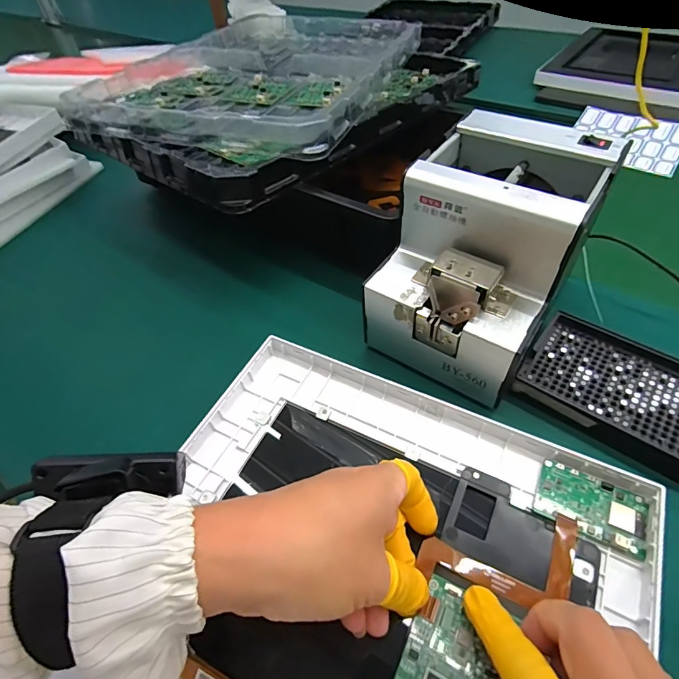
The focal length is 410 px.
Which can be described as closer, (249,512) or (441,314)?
(249,512)

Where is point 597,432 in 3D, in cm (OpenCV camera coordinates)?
(19.3, 6.9, 30.6)

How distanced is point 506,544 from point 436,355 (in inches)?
5.37

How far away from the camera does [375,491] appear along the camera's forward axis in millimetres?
208

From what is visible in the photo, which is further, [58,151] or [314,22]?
[314,22]

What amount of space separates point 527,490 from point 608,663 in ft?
0.366

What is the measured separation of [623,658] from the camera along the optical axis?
0.563 feet

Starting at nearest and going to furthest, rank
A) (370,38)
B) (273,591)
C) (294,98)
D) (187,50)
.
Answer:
(273,591) < (294,98) < (187,50) < (370,38)

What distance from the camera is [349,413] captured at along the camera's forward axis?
323 millimetres

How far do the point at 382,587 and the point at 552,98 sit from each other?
804 millimetres

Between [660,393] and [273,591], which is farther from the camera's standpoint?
[660,393]

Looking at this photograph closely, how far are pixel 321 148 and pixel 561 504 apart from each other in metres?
0.349

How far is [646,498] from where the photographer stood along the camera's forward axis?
10.34 inches

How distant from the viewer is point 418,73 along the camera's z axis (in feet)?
2.042

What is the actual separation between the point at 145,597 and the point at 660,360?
389mm

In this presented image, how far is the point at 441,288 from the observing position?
29.1cm

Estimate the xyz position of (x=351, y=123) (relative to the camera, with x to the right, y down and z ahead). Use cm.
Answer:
(1.2, -22.5, 42.5)

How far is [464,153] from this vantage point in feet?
1.136

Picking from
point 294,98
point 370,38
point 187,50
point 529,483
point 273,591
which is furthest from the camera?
point 370,38

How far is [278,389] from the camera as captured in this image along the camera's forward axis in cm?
34.1

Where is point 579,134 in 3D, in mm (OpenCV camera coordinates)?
(180, -154, 307)

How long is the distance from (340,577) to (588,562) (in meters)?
0.168

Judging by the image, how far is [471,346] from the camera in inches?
11.42
